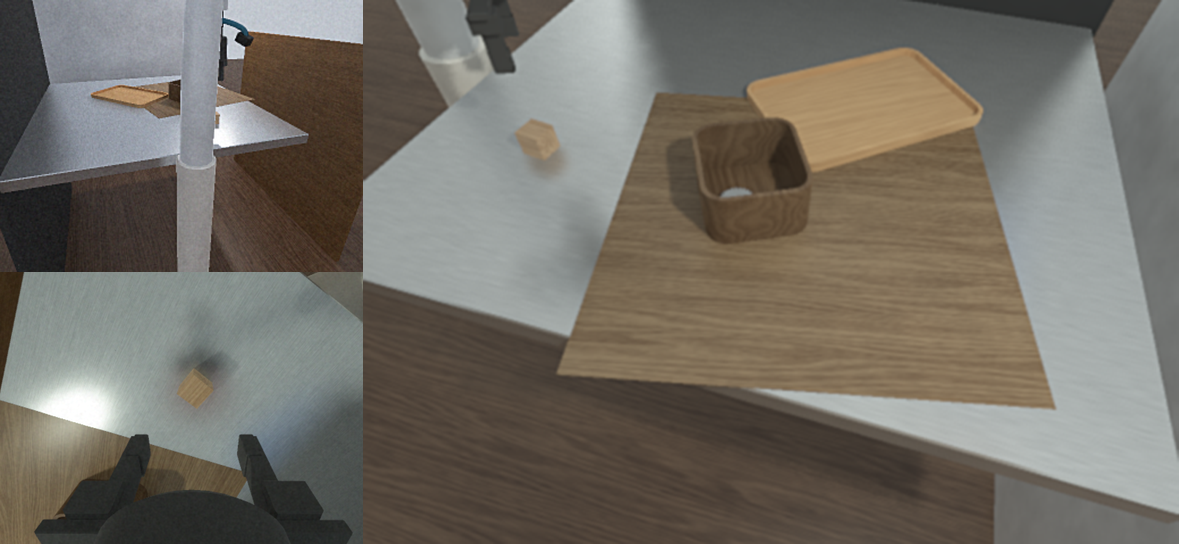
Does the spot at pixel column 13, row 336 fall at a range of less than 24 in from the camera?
Yep.
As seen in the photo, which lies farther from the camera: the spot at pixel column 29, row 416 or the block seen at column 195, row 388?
The spot at pixel column 29, row 416.
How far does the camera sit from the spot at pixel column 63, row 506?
11.8 in.
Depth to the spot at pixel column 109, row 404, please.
10.9 in.
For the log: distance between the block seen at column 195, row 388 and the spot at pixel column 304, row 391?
5.9 in.
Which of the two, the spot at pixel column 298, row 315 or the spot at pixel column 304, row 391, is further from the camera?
The spot at pixel column 304, row 391.
